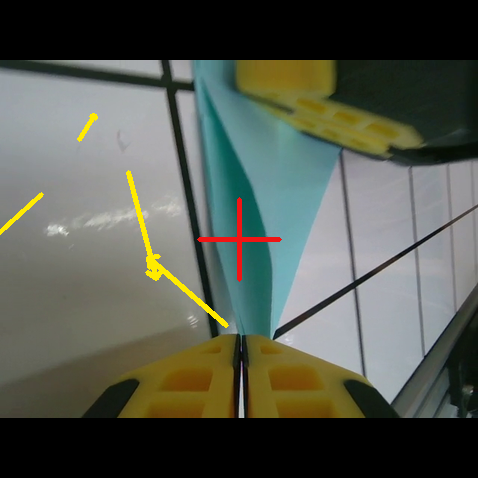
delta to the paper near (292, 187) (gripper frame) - Right 2.3cm, then up 3.4cm, then forward 6.2cm
